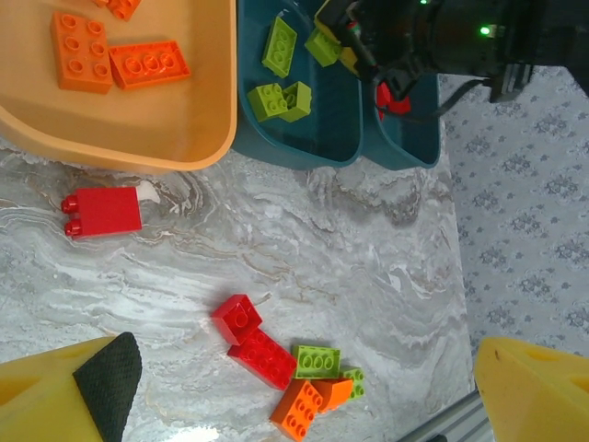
**Which half of the photo would you search to find the red lego @ <103, 212>, left or right? Return JSON.**
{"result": "left"}

**Which direction, left or right, would you tug the red lego @ <103, 212> to get it nearer the middle of the image? Return JSON.**
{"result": "right"}

